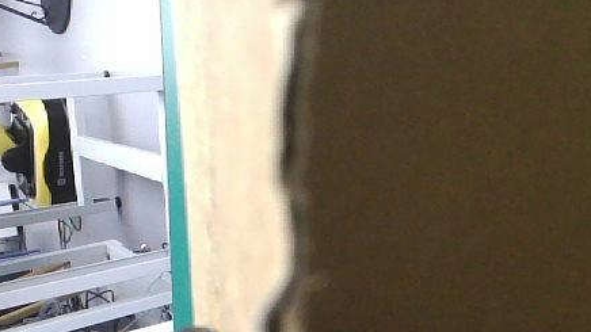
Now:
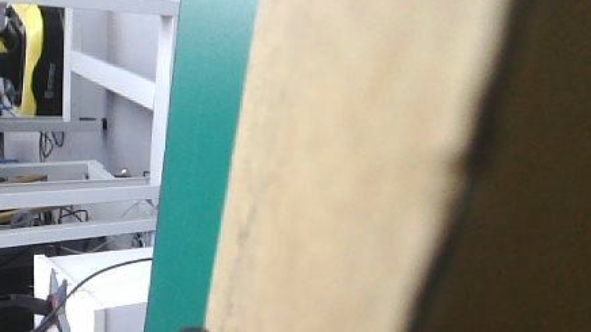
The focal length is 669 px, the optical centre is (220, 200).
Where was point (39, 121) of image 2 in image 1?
[56, 209]
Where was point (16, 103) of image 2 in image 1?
[31, 195]
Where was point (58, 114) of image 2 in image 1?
[73, 199]
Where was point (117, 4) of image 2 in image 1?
[114, 87]
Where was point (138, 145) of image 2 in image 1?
[154, 218]
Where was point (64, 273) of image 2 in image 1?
out of view
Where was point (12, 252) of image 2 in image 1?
out of view
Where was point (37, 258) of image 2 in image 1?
out of view
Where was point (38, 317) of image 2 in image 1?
out of view
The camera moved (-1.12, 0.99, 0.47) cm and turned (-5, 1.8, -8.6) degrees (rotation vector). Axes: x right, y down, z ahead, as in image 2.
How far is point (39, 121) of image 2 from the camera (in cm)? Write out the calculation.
Match in image 1: (56, 209)
Lens distortion: small
Without the rotation = (56, 209) rotated by (5, -1.8, 8.6) degrees = (38, 124)
Disparity in y = 124 - 121 = 3 px, too small to triangulate
Depth: about 330.0 cm
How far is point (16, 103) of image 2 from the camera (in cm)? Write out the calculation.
Match in image 1: (31, 195)
Lens distortion: small
Without the rotation = (31, 195) rotated by (5, -1.8, 8.6) degrees = (14, 106)
Disparity in y = 106 - 103 = 3 px, too small to triangulate
Depth: about 356.1 cm
